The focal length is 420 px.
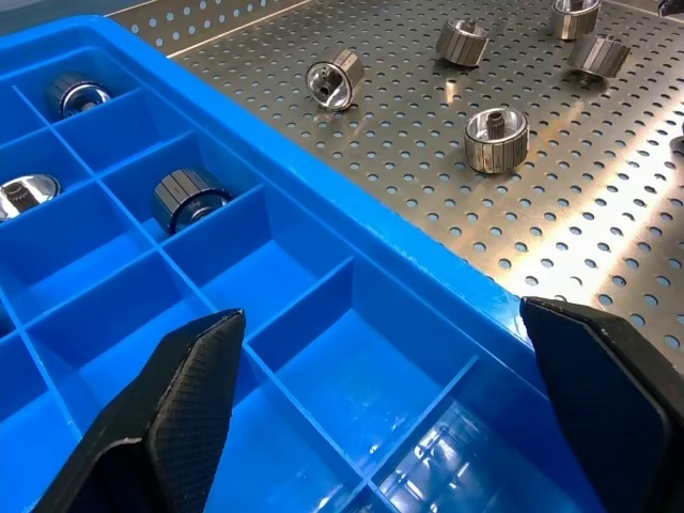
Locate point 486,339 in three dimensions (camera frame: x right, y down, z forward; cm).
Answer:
(4.2, 2.3, 12.2)

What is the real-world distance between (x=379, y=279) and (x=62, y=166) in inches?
7.33

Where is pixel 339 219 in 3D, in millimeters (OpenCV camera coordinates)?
(-2, -14, 150)

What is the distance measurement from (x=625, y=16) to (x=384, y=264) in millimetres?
416

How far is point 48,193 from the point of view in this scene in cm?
20.1

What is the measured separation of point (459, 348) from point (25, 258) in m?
0.19

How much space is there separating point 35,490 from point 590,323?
184 millimetres

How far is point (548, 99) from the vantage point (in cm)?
30.5

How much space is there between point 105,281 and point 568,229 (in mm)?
226

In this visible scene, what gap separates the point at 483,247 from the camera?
223 mm

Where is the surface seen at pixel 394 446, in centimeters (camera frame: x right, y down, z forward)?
(1.4, 5.2, 11.7)

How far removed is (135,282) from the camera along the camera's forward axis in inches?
6.51

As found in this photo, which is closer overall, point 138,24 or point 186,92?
point 186,92

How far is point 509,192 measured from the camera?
24.6 centimetres

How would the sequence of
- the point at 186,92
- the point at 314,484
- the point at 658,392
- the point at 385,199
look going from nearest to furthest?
the point at 658,392, the point at 314,484, the point at 186,92, the point at 385,199

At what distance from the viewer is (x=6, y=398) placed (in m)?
0.15

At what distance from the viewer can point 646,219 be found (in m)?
0.23

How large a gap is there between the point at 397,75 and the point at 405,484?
288 mm

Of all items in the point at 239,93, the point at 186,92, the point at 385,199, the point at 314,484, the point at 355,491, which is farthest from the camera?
the point at 239,93

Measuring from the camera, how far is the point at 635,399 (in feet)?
0.21

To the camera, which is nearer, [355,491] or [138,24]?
[355,491]

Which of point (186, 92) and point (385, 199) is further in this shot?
point (385, 199)

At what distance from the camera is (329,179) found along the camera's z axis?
0.15 metres
